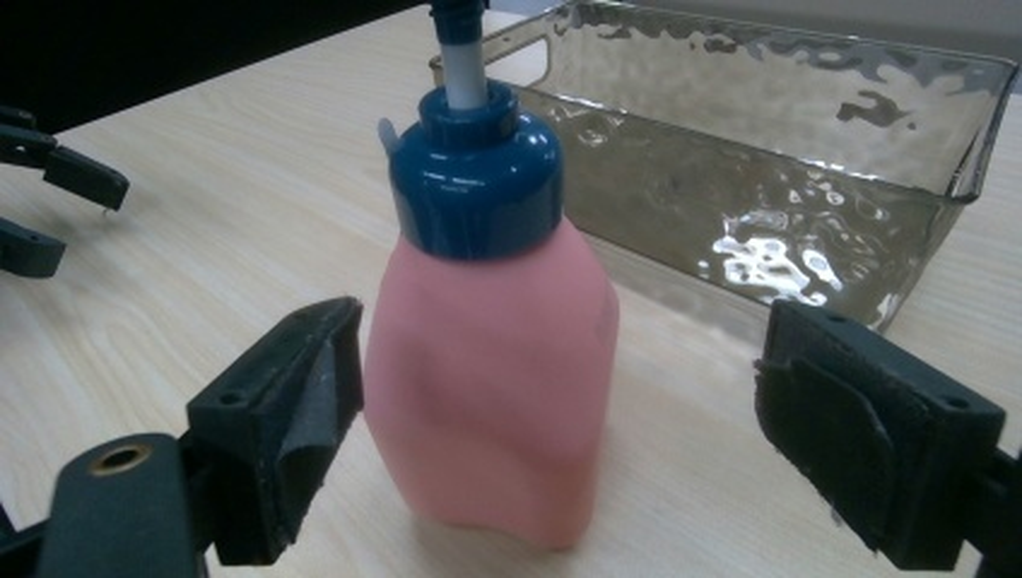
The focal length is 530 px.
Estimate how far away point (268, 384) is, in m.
0.068
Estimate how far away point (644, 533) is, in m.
0.176
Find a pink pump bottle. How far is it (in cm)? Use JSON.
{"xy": [495, 319], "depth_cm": 11.5}
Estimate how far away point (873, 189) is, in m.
0.185
